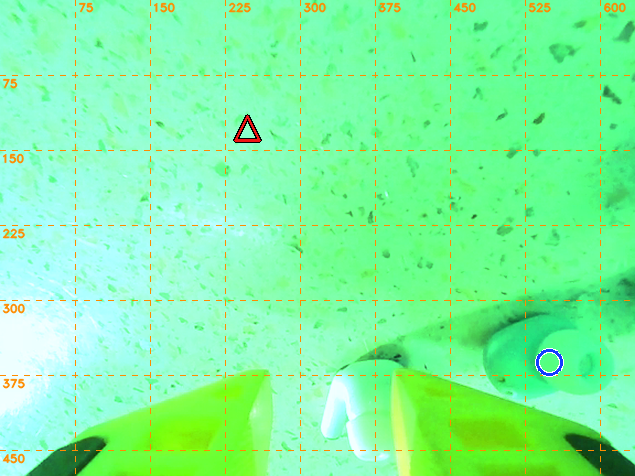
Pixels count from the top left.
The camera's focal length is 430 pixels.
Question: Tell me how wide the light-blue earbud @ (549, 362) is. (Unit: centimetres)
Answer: 1.6cm

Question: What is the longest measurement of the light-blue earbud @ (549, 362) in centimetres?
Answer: 2.4cm

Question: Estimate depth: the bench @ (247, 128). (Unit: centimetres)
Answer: 9.3cm

